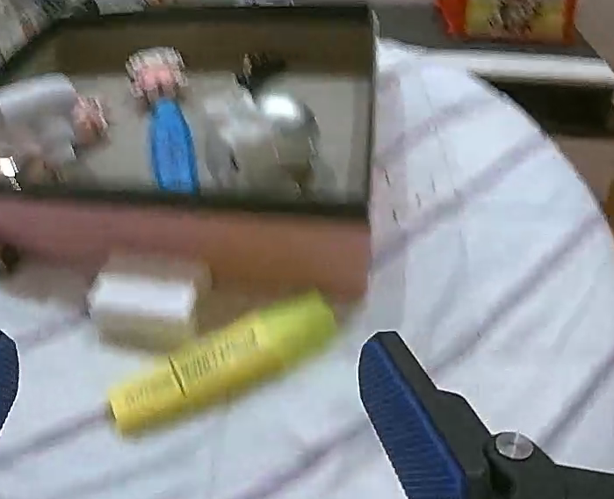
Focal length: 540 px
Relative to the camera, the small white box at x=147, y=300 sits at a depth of 24 centimetres.
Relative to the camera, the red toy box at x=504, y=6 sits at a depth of 110 centimetres.
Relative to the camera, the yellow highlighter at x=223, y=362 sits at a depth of 22 centimetres.
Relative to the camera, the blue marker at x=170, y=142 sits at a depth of 33 centimetres.
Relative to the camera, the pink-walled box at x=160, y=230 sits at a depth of 24 centimetres.
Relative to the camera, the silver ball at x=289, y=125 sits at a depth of 29 centimetres.
